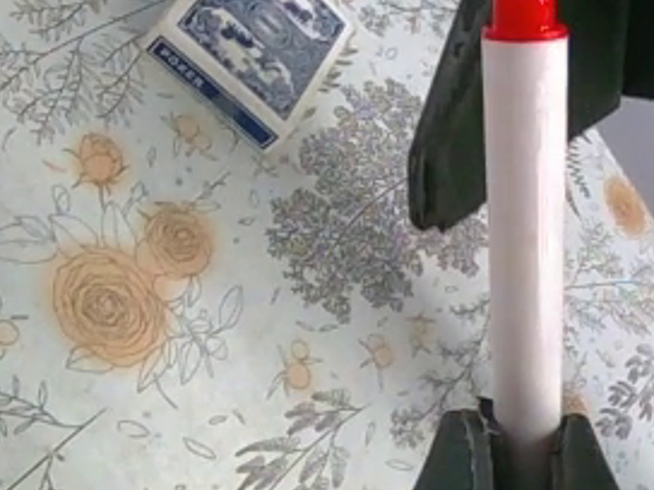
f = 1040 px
(1) Now find how far the surface at (174,238) is from the surface at (371,282). I need it in centimetres. No need to be exact. Spell it out.
Solution: Nine centimetres
(2) Now find how far the surface at (157,325) is from the surface at (393,147). I need it in centimetres. No need to be exact. Spell it out.
Solution: Seventeen centimetres
(3) Now find how far the surface at (54,90) is from the surface at (573,351). I need it in centimetres. No need to be exact. Spell it out.
Solution: Twenty-eight centimetres
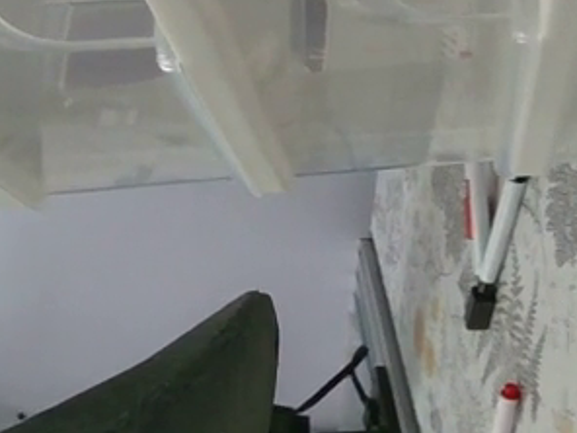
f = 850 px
(4) Now find how far the surface at (16,112) is from the surface at (53,428). I need it in centimetres. No need to be exact. Spell it out.
Solution: Twelve centimetres
(5) Now find how far the surface at (468,250) is from the surface at (254,418). I need it in centimetres. No need to be exact. Spell it out.
Solution: Thirty-nine centimetres
(6) Now find how far the surface at (10,279) is from the surface at (535,361). I need it in centimetres. No need to be exact. Spell it out.
Solution: Seventy centimetres
